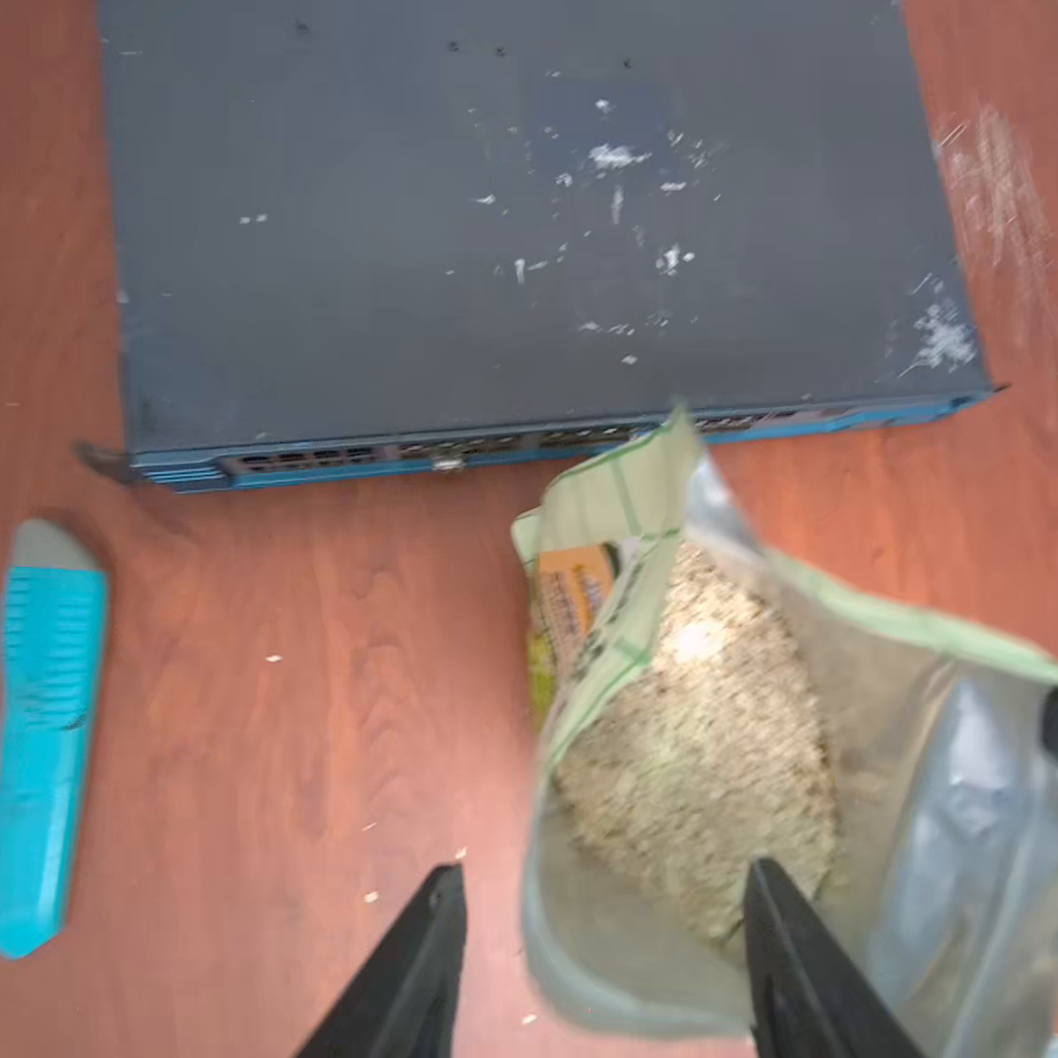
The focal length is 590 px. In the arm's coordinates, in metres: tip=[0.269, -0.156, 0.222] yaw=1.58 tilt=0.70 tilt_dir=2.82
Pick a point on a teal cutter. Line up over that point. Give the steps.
Teal cutter: pixel (55, 600)
Where the gripper would land: (498, 736)
Gap right in the picture ≈ -0.183 m
Gap up in the picture ≈ 0.059 m
Picture right, in the arm's axes = (cos(yaw), sin(yaw)) = (cos(1.58), sin(1.58)) = (-0.009, 1.000)
Picture up, in the arm's axes = (-sin(yaw), cos(yaw)) = (-1.000, -0.009)
Move = gap right × picture right + gap up × picture up = -0.183 × (-0.009, 1.000) + 0.059 × (-1.000, -0.009) = (-0.057, -0.184) m
New position = tip + move = (0.269, -0.156) + (-0.057, -0.184) = (0.212, -0.340) m
Length of the move = √((-0.057)² + (-0.184)²) = 0.193 m
Lined up before moving (within 0.02 m)? 0.193 ≥ 0.02, so no
